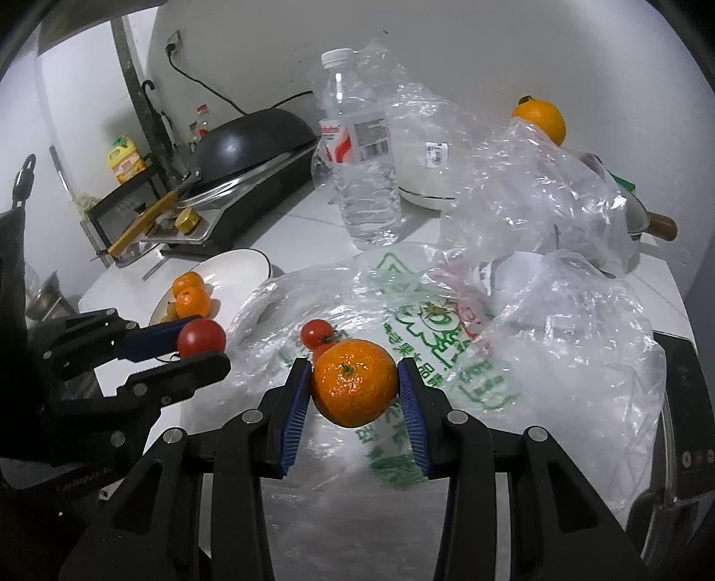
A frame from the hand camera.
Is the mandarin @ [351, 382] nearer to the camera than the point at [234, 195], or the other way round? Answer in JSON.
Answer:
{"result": "mandarin @ [351, 382]"}
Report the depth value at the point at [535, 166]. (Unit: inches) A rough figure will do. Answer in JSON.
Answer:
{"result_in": 6}
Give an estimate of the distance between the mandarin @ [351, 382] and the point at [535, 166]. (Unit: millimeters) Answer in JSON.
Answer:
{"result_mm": 175}
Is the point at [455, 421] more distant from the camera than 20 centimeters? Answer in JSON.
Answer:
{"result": false}
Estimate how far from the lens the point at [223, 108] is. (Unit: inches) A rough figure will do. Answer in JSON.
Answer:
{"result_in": 26}
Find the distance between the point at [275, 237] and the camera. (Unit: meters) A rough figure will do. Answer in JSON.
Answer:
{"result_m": 0.41}
